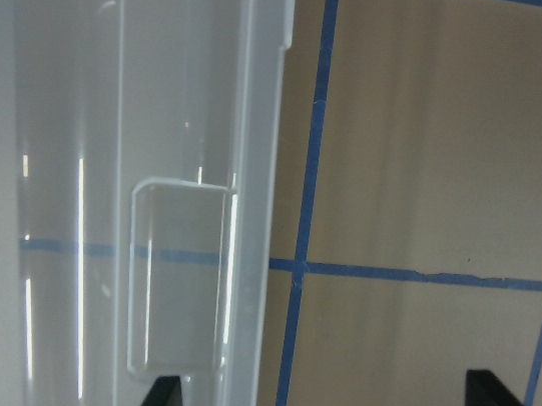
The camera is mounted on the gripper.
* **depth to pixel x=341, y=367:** 0.407 meters
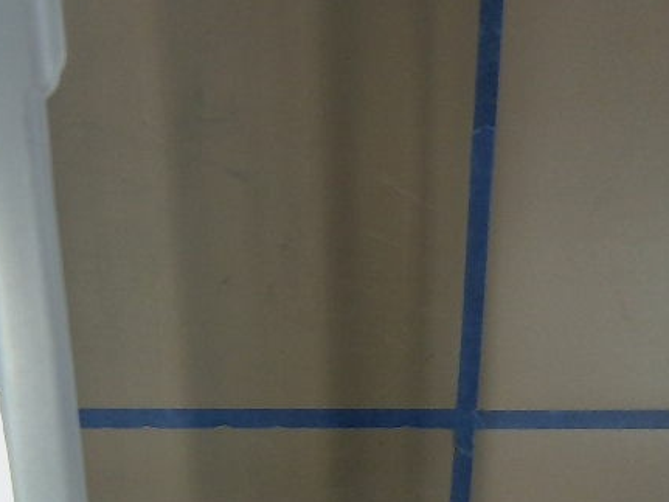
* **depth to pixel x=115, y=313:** 0.321 meters
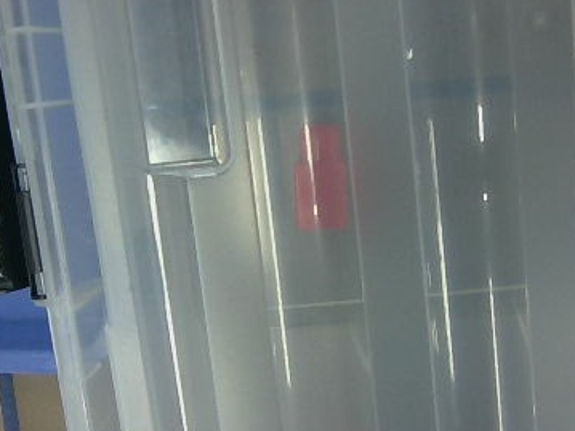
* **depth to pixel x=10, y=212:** 0.308 meters
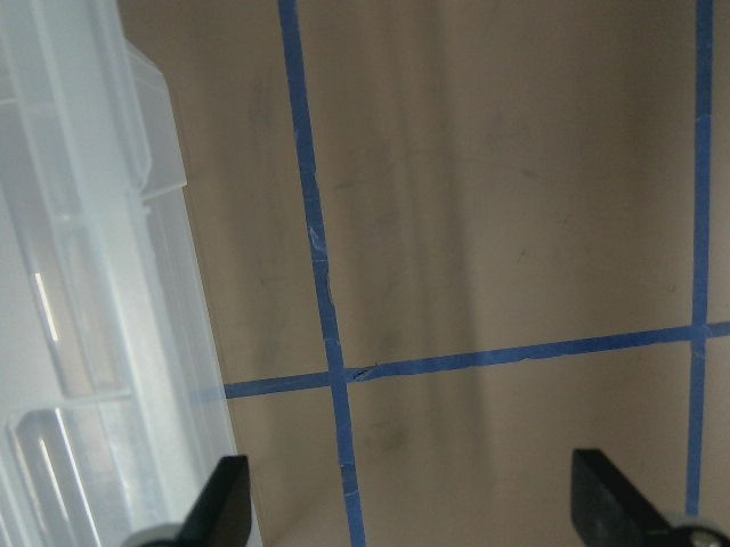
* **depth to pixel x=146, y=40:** 0.289 meters
